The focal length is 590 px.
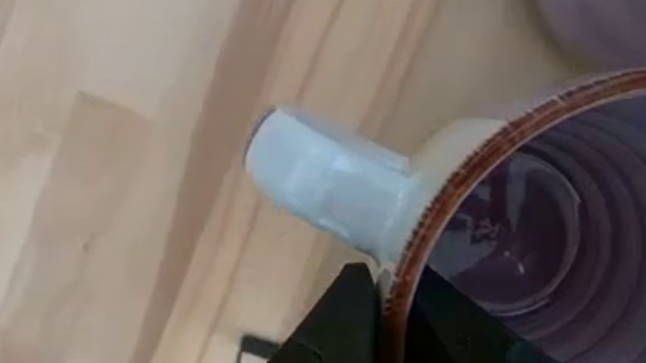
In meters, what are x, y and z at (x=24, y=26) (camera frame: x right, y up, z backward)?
(-0.161, 0.084, -0.322)

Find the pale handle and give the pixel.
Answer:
(331, 181)

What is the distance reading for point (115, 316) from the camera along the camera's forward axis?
1.142 feet

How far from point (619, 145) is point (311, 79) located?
218mm

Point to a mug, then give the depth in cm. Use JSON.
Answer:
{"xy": [632, 272], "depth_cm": 14.3}

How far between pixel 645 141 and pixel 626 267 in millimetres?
34

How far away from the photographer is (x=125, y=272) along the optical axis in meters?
0.345

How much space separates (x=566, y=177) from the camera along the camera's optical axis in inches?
6.36

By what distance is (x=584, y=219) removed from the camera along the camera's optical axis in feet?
0.520

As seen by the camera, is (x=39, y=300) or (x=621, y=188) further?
(x=39, y=300)

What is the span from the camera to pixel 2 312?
0.343m

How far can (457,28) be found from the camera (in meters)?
0.339

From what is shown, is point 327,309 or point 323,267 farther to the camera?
point 323,267

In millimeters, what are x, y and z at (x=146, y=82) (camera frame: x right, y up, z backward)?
(-97, 55, -331)

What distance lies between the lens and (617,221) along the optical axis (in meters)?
0.150

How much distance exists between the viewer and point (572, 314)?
5.98 inches

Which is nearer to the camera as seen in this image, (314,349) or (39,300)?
(314,349)

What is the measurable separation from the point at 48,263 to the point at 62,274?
0.010m

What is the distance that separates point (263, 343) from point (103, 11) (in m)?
0.210
